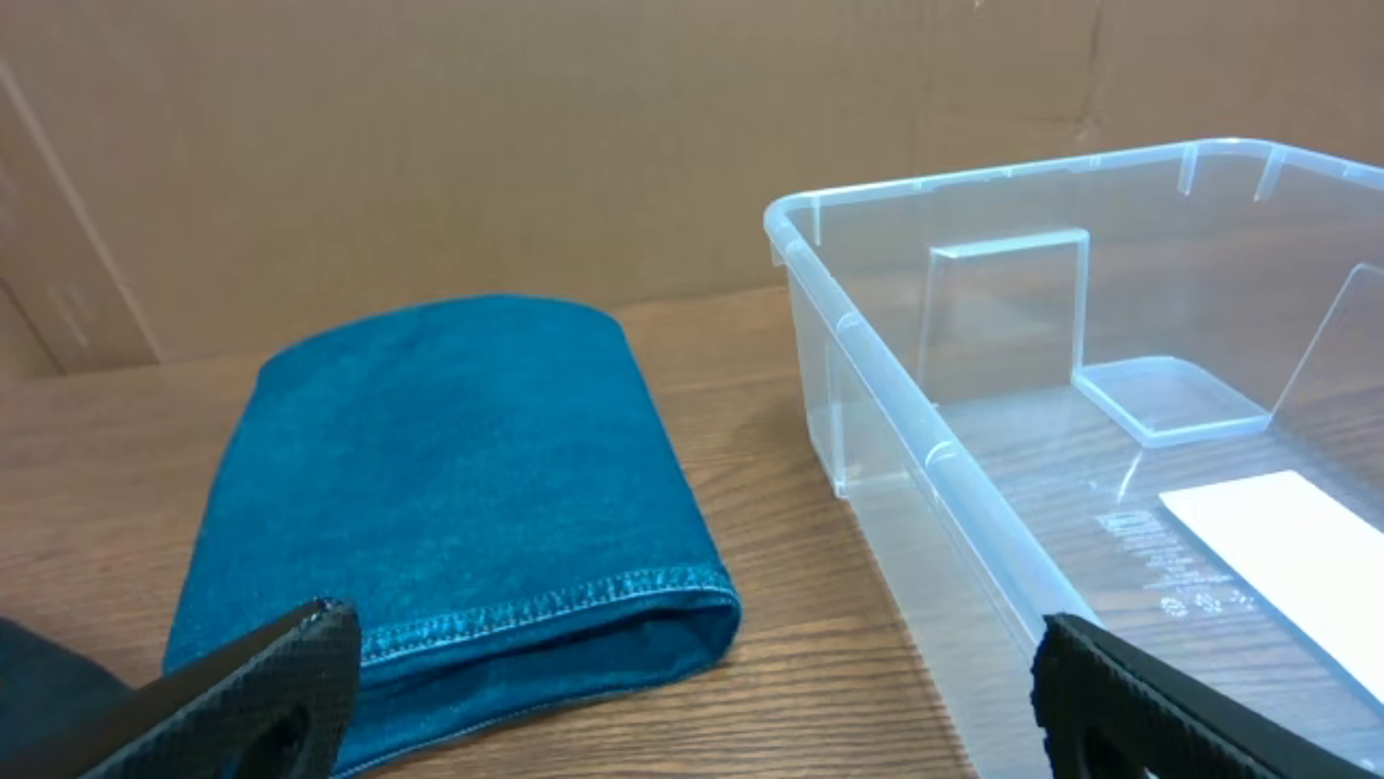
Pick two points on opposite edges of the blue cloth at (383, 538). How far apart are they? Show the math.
Real size ≈ 20.9 cm
Endpoints: (183, 596), (673, 456)
Apparent size = sqrt((673 - 183)^2 + (596 - 456)^2) = 510 px
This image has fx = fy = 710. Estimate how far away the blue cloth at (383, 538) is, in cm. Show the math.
Distance = focal length * real size / apparent size = 710 * 20.9 / 510 = 29.1 cm
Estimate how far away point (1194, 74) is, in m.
0.568
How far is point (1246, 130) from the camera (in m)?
0.594
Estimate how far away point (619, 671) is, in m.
0.275
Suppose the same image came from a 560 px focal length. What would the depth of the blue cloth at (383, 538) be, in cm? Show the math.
Distance = focal length * real size / apparent size = 560 * 20.9 / 510 = 22.9 cm
